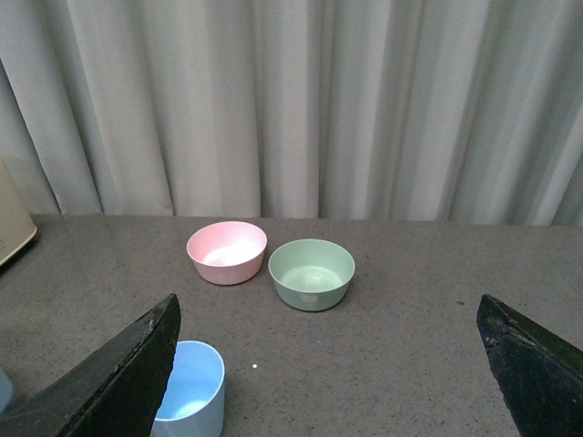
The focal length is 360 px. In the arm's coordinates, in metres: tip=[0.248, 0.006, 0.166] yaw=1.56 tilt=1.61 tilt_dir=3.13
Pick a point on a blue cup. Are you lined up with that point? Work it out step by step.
Blue cup: at (193, 413)
Spot straight below the gripper: below the image
Offset right in the image ≈ -0.092 m
Offset up in the image ≈ 0.104 m
Image right, in the arm's axes = (cos(yaw), sin(yaw)) = (cos(1.56), sin(1.56)) = (0.011, 1.000)
Image up, in the arm's axes = (-sin(yaw), cos(yaw)) = (-1.000, 0.011)
Move = offset right × image right + offset up × image up = -0.092 × (0.011, 1.000) + 0.104 × (-1.000, 0.011) = (-0.105, -0.091) m
Target = tip + move = (0.248, 0.006) + (-0.105, -0.091) = (0.143, -0.085) m
Distance to move = √((-0.105)² + (-0.091)²) = 0.139 m
Lined up (within 0.02 m)? 0.139 ≥ 0.02, so no
